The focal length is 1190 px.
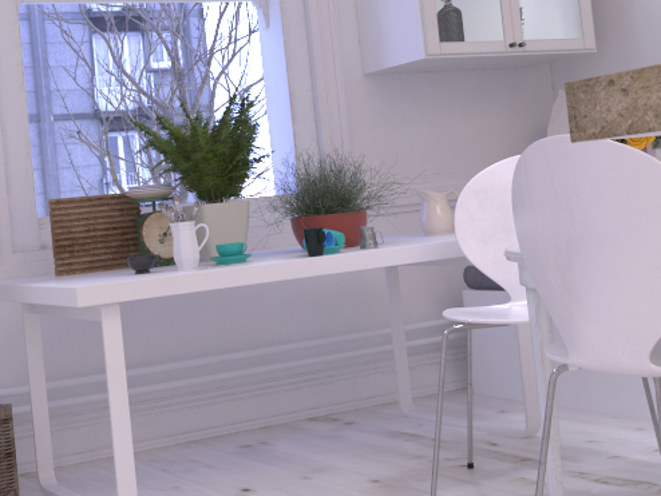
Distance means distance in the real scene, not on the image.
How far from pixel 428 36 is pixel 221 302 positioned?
1.20 m

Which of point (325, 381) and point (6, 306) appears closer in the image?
point (6, 306)

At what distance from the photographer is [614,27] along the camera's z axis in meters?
4.73

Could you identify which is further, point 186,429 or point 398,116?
point 398,116

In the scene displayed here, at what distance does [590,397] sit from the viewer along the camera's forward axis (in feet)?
13.2

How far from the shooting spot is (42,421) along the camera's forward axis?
352cm

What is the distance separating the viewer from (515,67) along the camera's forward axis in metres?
4.95

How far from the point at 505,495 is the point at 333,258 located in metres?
0.75

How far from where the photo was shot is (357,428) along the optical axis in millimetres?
4053

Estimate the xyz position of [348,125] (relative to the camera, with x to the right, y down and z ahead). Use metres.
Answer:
(0.07, -0.46, 4.49)

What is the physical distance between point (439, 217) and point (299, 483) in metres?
1.05

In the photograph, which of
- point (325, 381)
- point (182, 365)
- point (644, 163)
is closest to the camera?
point (644, 163)

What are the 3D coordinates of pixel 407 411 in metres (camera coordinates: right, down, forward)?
(0.26, 0.56, 4.20)

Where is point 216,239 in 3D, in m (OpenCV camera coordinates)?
(-0.34, -0.02, 3.56)

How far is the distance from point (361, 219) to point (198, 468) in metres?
0.90

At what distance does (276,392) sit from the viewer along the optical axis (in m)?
4.31

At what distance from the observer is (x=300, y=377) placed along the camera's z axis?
4.37 metres

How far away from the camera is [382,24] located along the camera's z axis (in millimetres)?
4410

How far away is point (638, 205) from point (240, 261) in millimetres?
1526

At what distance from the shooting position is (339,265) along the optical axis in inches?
129

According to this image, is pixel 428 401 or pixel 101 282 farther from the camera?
pixel 428 401

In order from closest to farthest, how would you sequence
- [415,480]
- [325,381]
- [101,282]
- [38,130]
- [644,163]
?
[644,163] → [101,282] → [415,480] → [325,381] → [38,130]

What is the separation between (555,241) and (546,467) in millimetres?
631
